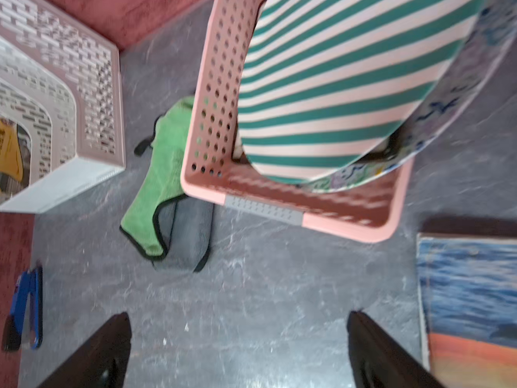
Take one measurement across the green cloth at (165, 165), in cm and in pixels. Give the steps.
Real size ≈ 23.0 cm
Endpoints: (139, 251), (187, 97)
Size in pixels = √((187 - 139)² + (251 - 97)²) = 161 px
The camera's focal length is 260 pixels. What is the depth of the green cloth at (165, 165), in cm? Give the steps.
Distance = focal length · real size / size in pixels = 260 · 23.0 / 161 = 37.1 cm
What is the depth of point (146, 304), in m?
0.41
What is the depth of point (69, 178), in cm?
48.4
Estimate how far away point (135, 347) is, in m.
0.41
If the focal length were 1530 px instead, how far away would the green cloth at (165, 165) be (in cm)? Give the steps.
Distance = focal length · real size / size in pixels = 1530 · 23.0 / 161 = 218.6 cm
